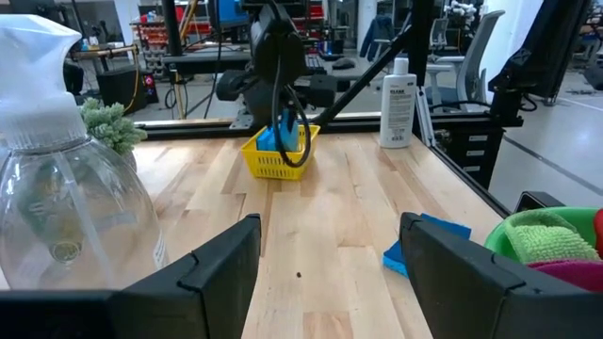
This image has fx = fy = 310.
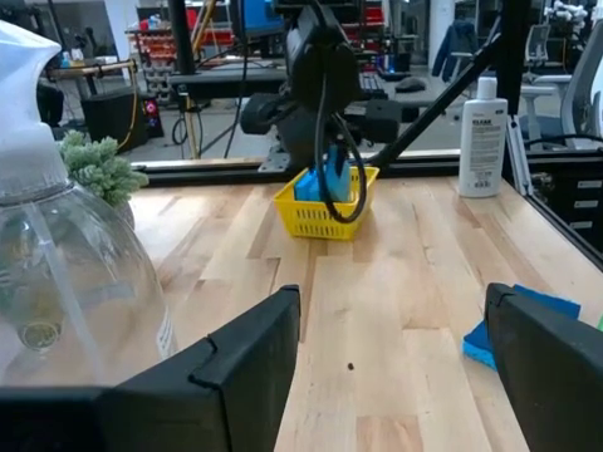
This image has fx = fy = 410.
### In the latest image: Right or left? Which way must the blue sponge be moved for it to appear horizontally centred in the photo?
Left

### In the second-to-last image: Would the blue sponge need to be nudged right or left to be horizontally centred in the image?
Left

